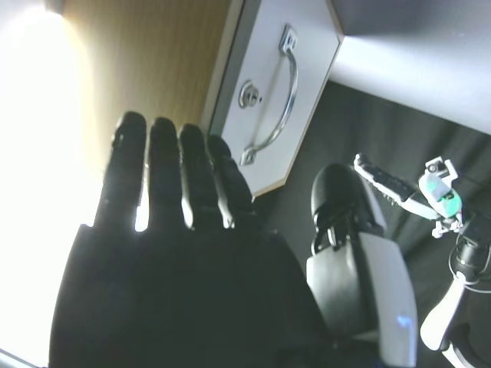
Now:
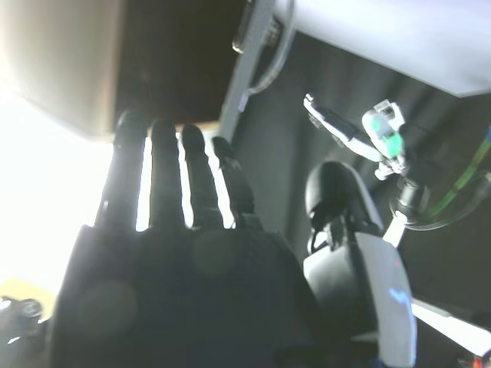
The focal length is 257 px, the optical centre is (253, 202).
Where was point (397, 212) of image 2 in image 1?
[458, 273]
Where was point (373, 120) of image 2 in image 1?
[428, 180]
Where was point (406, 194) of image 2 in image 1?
[465, 252]
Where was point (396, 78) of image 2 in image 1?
[445, 127]
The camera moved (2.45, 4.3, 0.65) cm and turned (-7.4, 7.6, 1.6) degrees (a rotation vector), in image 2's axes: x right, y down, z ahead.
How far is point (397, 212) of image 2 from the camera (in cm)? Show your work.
Same point in image 1: (458, 273)
Lens distortion: too large to triangulate
Depth ≈ 59.1 cm
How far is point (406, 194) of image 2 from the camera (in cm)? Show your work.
Same point in image 1: (465, 252)
Lens distortion: too large to triangulate
Depth ≈ 55.9 cm
